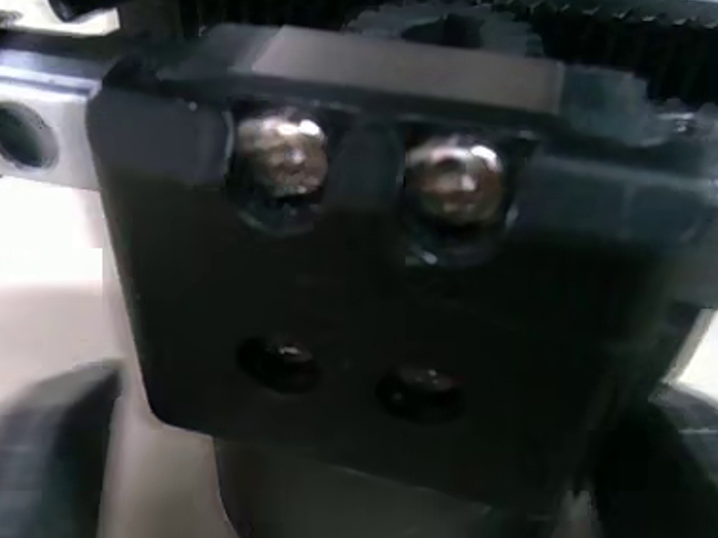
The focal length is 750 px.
Q1. How far from the camera would you say the spot at <2, 89> is (centimetres)?
A1. 6.0 centimeters

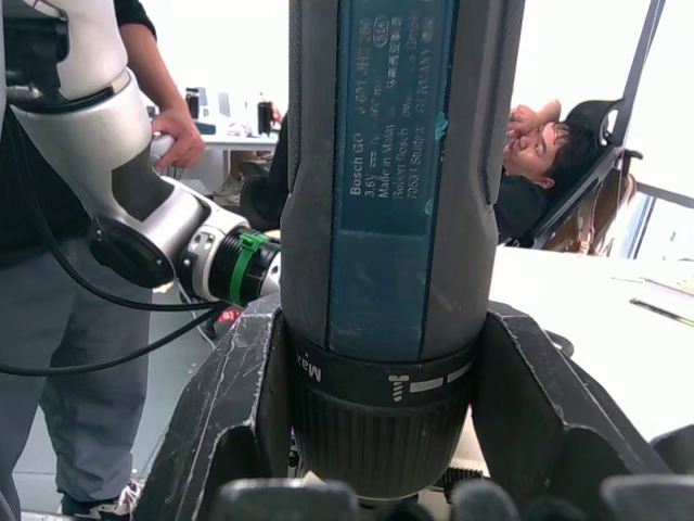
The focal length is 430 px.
Q2. How far from the camera would you say the spot at <114, 22> is (centimetres)?
A2. 23.0 centimeters

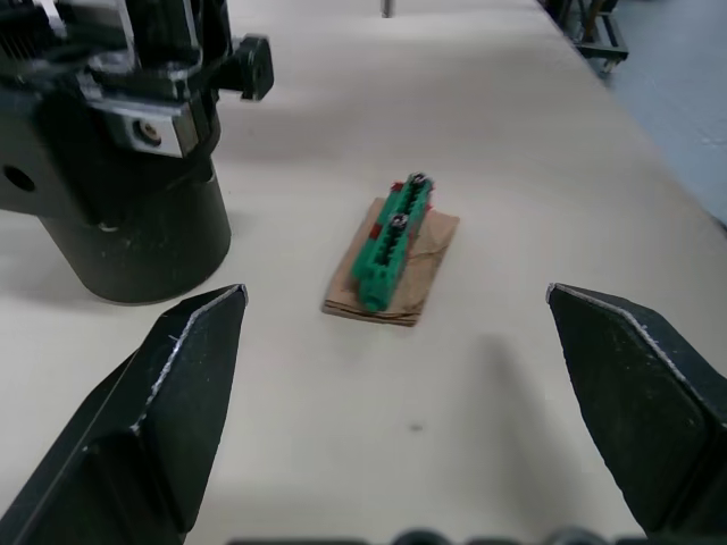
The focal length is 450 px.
Q3. How far from the camera would you say the spot at <366, 201> is (centimetres)?
A3. 16.1 centimeters

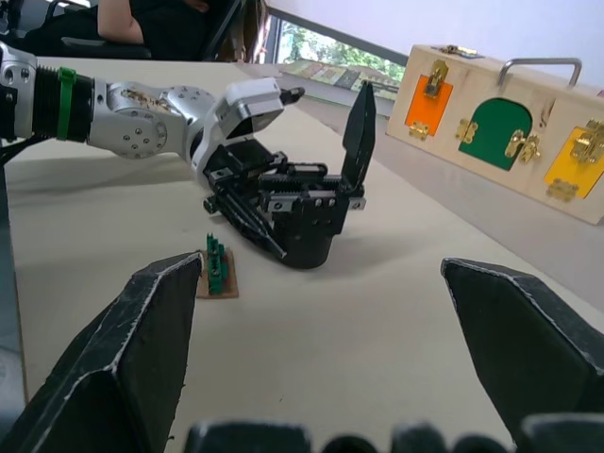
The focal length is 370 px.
Q4. How far from the camera would you say the spot at <61, 125> is (centimetres)?
A4. 29.2 centimeters

